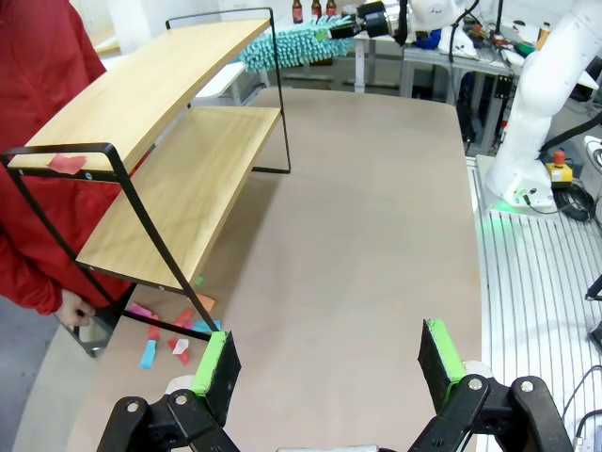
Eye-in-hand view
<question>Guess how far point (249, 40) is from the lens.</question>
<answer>Around 0.426m.</answer>
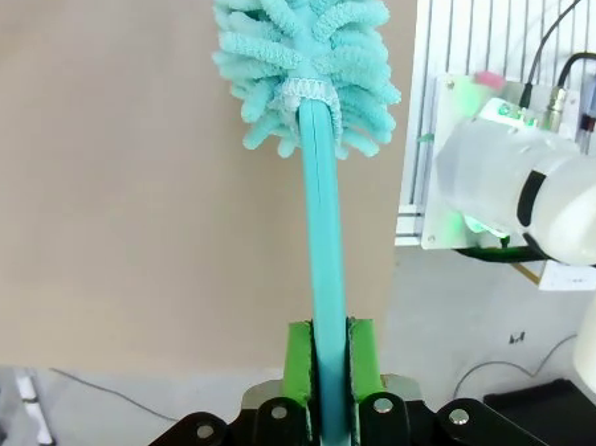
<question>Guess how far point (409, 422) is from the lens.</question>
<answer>Around 0.103m.</answer>
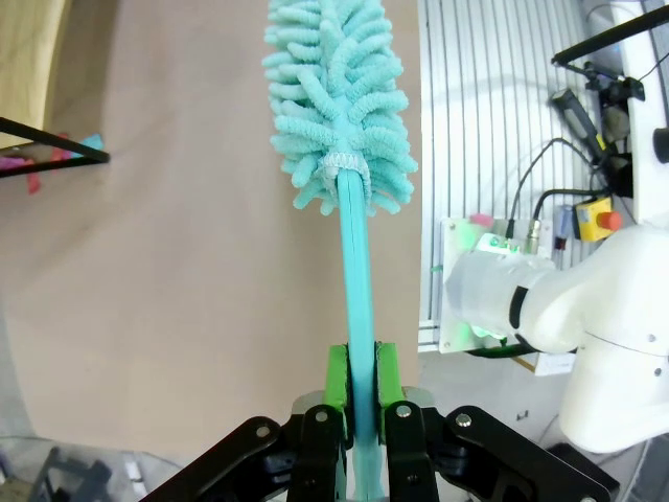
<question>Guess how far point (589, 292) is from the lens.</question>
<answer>Around 0.356m.</answer>
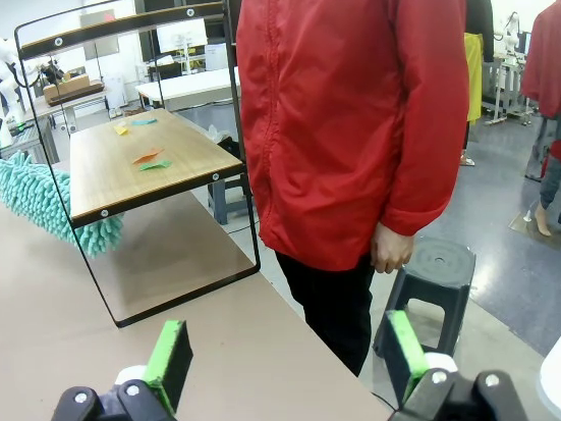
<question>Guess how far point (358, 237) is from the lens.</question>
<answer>Around 0.583m.</answer>
